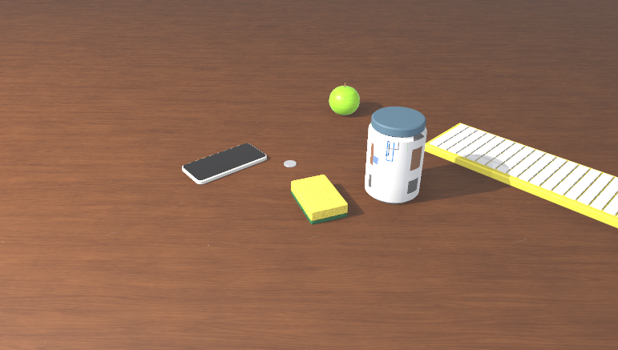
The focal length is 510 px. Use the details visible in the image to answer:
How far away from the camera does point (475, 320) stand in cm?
60.8

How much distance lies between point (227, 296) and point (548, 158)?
61.2cm

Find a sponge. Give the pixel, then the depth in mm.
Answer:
(319, 199), 782 mm

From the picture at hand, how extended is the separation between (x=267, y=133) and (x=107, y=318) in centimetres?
51.0

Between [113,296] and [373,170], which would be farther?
[373,170]

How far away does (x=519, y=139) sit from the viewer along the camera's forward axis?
3.277ft

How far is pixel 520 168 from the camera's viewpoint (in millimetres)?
873

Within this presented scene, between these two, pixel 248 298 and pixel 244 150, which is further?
pixel 244 150

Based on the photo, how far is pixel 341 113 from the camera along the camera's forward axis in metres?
1.07

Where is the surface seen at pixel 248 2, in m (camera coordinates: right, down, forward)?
(-0.229, -0.655, 1.949)

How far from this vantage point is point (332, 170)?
2.958ft

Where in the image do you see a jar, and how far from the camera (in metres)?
(395, 154), 0.760 metres

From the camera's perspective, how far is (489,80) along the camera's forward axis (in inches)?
49.76

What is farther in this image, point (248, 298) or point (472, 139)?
point (472, 139)

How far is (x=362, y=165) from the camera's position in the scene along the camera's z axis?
916 millimetres

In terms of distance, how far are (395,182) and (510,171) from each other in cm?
22.2

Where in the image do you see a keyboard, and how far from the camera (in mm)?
(543, 175), 853 mm

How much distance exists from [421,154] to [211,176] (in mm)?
349

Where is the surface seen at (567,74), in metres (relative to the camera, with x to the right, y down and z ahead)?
(0.650, -0.252, 1.295)

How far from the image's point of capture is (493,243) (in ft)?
2.40

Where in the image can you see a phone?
(224, 163)
